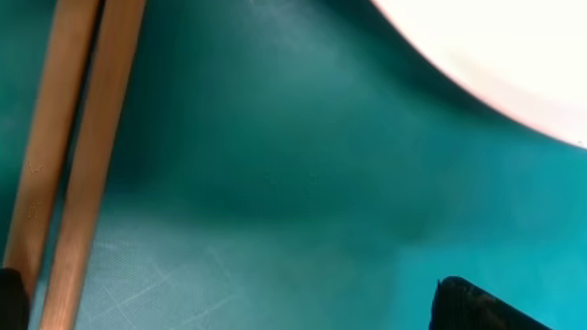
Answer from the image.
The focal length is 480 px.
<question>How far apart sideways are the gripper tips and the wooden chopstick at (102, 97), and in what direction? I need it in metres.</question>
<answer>left by 0.024</answer>
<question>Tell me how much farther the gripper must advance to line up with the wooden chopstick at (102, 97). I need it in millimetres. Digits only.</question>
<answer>16</answer>
